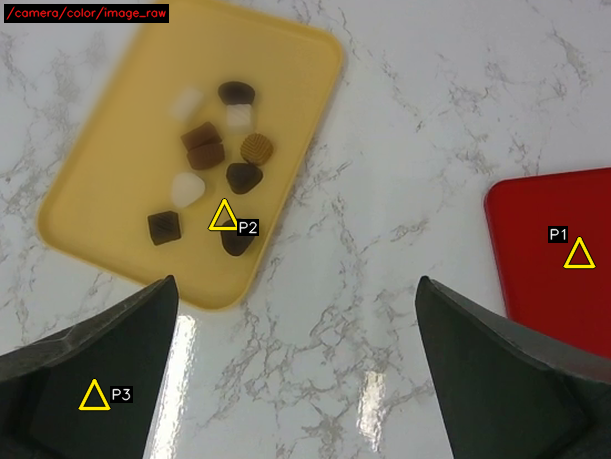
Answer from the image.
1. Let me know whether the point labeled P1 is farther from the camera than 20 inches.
no
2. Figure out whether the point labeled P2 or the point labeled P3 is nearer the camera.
point labeled P3
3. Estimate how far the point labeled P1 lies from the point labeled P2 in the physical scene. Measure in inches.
12.7
